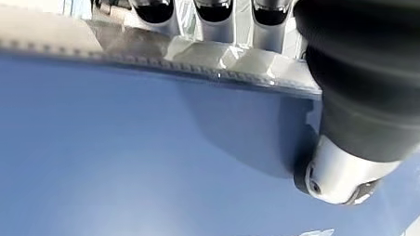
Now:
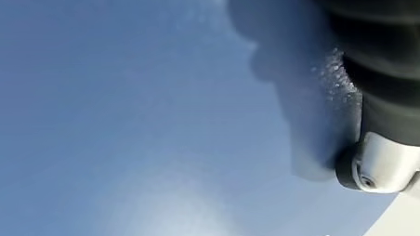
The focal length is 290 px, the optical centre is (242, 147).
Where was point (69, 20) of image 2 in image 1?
out of view
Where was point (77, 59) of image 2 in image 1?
out of view
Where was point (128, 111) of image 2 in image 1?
out of view
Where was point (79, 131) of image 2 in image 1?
out of view
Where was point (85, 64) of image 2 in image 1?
out of view
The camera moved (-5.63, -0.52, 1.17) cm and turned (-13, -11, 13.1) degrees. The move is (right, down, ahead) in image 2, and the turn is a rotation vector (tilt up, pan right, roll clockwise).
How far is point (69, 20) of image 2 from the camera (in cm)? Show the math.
Same point in image 1: out of view, so can't triangulate
Depth ≈ 5.2 cm
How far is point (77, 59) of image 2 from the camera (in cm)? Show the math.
Same point in image 1: out of view, so can't triangulate
Depth ≈ 5.5 cm
